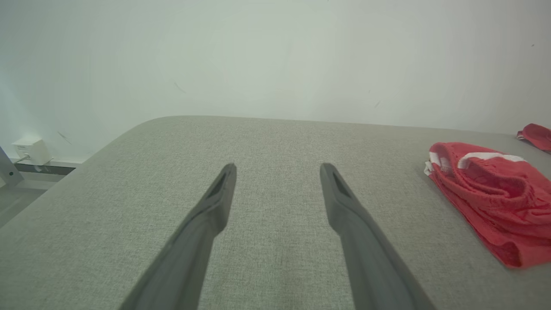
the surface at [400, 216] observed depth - 231 millimeters
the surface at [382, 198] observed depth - 251 millimeters
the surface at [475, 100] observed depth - 590 millimeters
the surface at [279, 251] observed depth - 199 millimeters
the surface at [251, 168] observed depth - 293 millimeters
